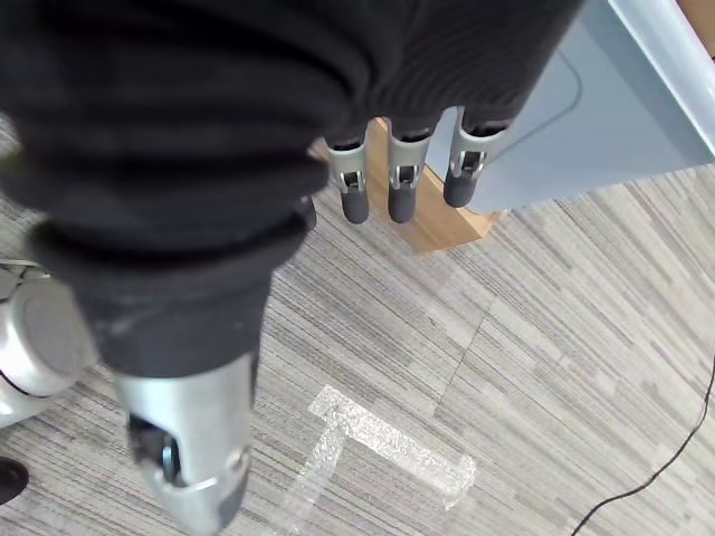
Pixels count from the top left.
farther from lens, the spot at [125, 103] or the spot at [66, 495]: the spot at [66, 495]
est. distance the spot at [158, 164] to the spot at [53, 104]: 2.5 centimetres
the spot at [558, 232] depth: 99.3 centimetres
the spot at [158, 164] distance to camera: 8.6 centimetres
